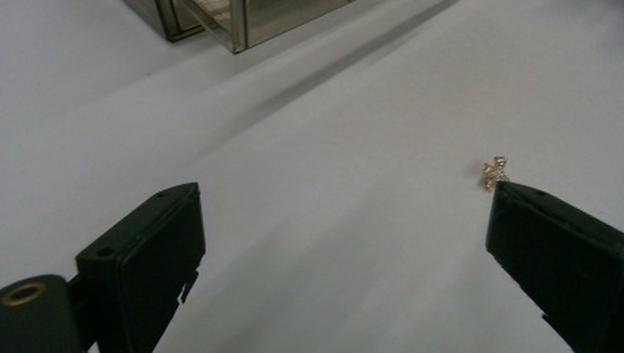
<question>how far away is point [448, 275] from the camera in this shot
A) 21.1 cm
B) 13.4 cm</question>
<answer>B)</answer>
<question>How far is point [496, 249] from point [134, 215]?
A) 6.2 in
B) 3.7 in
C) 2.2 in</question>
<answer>B)</answer>
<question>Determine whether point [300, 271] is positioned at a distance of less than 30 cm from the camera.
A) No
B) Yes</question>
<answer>B)</answer>
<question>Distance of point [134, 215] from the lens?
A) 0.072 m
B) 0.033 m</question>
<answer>A)</answer>
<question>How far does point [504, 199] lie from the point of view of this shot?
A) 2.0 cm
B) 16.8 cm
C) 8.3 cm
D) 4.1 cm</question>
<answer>C)</answer>
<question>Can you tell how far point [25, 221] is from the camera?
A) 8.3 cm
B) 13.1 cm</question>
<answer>B)</answer>
